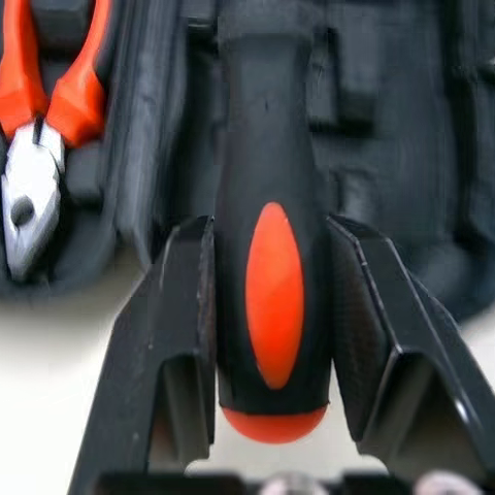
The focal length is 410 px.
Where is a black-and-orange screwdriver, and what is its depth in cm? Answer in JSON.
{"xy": [272, 299], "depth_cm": 7.3}
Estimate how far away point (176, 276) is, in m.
0.065
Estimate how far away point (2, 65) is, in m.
0.158
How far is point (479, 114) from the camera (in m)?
0.169
